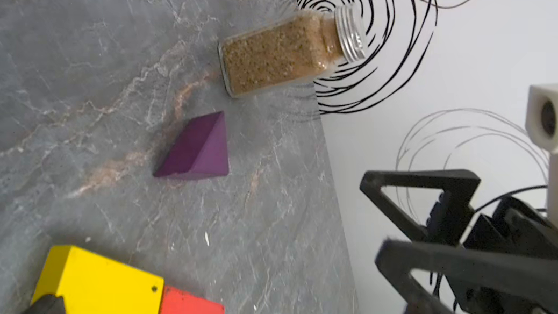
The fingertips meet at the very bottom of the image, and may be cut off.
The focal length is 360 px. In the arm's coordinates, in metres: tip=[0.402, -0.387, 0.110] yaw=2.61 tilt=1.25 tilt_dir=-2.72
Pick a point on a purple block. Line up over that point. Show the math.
Purple block: pixel (198, 157)
Going straight down, the gripper lands at: (13, 297)
Error right in the image: about 0.078 m
Error up in the image: about 0.067 m
Image right, in the arm's axes = (cos(yaw), sin(yaw)) = (cos(2.61), sin(2.61)) = (-0.862, 0.507)
Image up, in the arm's axes = (-sin(yaw), cos(yaw)) = (-0.507, -0.862)
Move = error right * image right + error up * image up = 0.078 * (-0.862, 0.507) + 0.067 * (-0.507, -0.862) = (-0.101, -0.018) m
Goal = tip + move = (0.402, -0.387) + (-0.101, -0.018) = (0.301, -0.405) m
Length of the move = sqrt((-0.101)^2 + (-0.018)^2) = 0.103 m
Lined up already (within 0.02 m)? 0.103 >= 0.02, so no
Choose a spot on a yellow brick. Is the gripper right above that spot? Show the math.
Yellow brick: pixel (112, 295)
Going straight down, the gripper lands at: (13, 297)
Error right in the image: about 0.036 m
Error up in the image: about -0.001 m
Image right, in the arm's axes = (cos(yaw), sin(yaw)) = (cos(2.61), sin(2.61)) = (-0.862, 0.507)
Image up, in the arm's axes = (-sin(yaw), cos(yaw)) = (-0.507, -0.862)
Move = error right * image right + error up * image up = 0.036 * (-0.862, 0.507) + (-0.001) * (-0.507, -0.862) = (-0.031, 0.019) m
Goal = tip + move = (0.402, -0.387) + (-0.031, 0.019) = (0.371, -0.368) m
Length of the move = sqrt((-0.031)^2 + 0.019^2) = 0.036 m
Lined up (within 0.02 m)? 0.036 >= 0.02, so no
